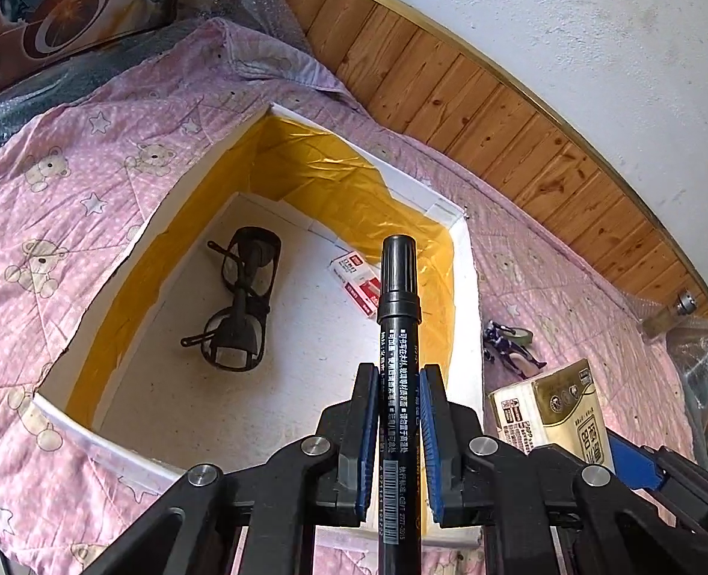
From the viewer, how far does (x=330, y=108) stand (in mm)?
610

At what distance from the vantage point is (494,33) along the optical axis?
51.0cm

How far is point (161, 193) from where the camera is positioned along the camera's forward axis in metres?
0.342

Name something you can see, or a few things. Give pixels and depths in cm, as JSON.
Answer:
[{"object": "white box", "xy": [473, 292], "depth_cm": 27.7}, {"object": "small red-and-white pack", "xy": [356, 283], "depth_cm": 37.6}, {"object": "black marker", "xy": [396, 316], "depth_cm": 12.6}, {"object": "tissue pack", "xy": [554, 412], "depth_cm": 11.0}]

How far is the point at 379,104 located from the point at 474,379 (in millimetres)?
605

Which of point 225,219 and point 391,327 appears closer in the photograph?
point 391,327

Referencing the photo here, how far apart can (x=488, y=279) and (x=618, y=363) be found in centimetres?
36.6

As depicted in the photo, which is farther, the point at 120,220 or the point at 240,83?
the point at 240,83

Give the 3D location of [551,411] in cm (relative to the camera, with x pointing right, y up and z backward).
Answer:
(6.7, -4.4, -11.0)

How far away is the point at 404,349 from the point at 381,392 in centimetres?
1.6

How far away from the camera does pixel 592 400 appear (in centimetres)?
12.7

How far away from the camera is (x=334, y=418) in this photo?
96 mm

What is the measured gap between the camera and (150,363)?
0.248 meters

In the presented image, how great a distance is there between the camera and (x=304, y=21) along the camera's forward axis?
1.887 feet

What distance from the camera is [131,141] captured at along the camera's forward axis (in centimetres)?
35.6

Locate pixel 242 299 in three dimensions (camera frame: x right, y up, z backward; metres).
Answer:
(-0.091, -0.010, -0.291)

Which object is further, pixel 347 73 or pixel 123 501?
pixel 347 73

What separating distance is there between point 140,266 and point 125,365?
8.1 cm
